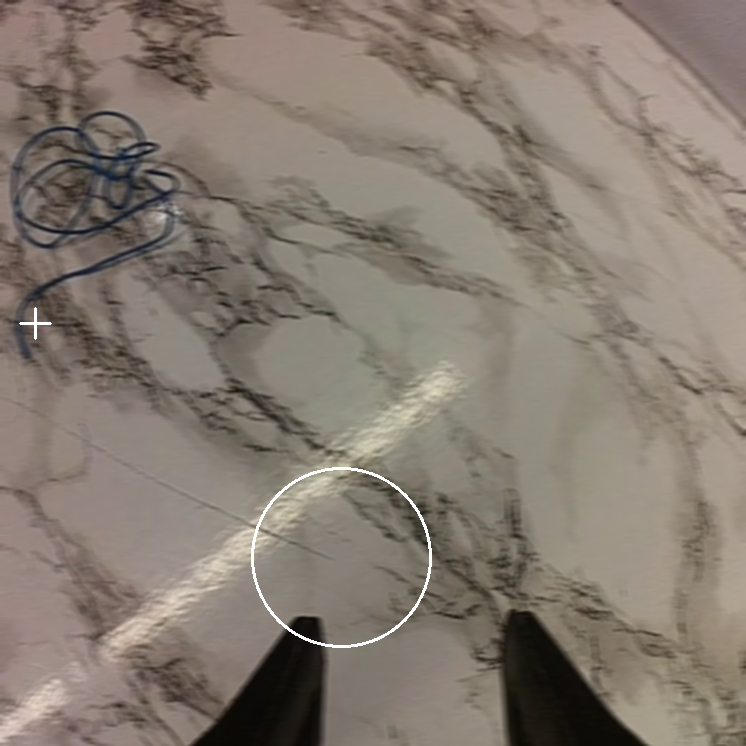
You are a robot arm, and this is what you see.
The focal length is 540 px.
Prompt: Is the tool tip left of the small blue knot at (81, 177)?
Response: no

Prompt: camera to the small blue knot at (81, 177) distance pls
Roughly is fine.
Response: 228 millimeters

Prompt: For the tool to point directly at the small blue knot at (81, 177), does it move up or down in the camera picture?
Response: up

